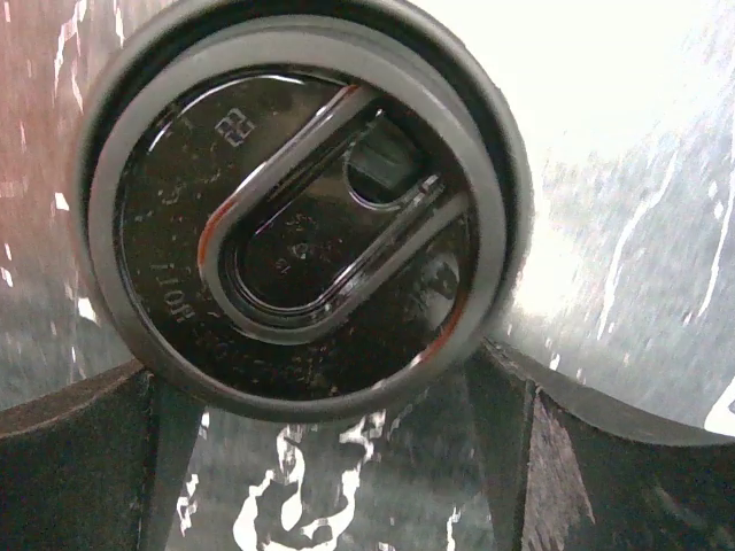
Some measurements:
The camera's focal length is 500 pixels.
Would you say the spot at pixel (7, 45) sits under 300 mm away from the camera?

Yes

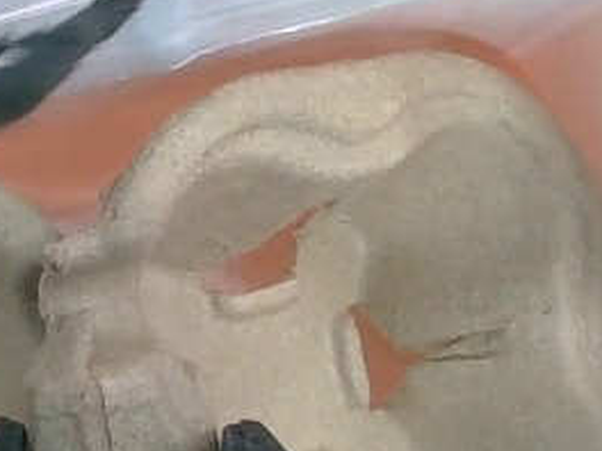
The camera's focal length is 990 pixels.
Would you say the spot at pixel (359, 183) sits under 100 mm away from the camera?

No

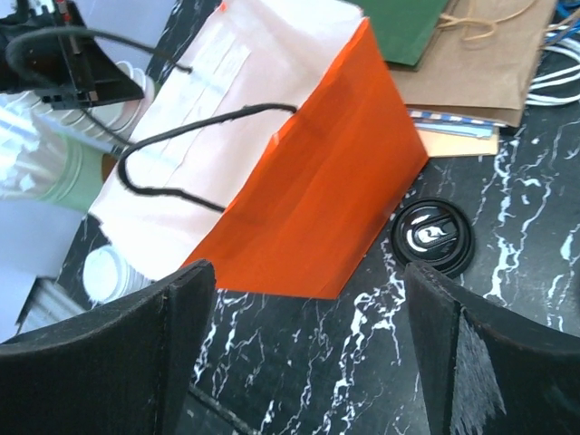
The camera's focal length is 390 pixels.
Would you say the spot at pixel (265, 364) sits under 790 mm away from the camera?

Yes

